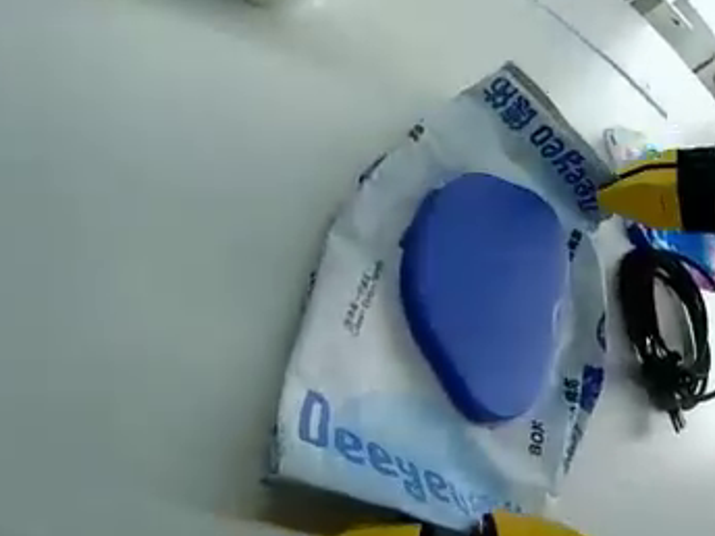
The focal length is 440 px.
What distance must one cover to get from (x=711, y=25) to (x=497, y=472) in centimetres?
459.1

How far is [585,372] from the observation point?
16.6 cm

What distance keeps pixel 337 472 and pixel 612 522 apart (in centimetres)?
13.5

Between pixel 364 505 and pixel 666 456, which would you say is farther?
pixel 666 456

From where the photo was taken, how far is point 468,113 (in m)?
0.193

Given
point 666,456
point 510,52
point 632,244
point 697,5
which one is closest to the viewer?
point 666,456

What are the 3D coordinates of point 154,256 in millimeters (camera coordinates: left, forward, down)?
(61, 121, -5)

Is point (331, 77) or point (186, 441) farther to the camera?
point (331, 77)

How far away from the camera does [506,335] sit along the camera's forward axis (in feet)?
0.484

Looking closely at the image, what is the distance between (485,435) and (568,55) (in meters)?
0.362

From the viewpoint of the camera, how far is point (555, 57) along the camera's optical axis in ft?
1.042

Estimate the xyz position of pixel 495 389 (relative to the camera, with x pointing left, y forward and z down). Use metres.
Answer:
(-0.045, 0.136, 0.040)

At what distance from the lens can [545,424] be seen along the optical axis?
0.144m

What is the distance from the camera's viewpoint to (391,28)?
22.2 centimetres

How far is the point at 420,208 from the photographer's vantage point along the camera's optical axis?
15.7 centimetres

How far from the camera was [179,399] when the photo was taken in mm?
107

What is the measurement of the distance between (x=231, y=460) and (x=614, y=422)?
166 millimetres
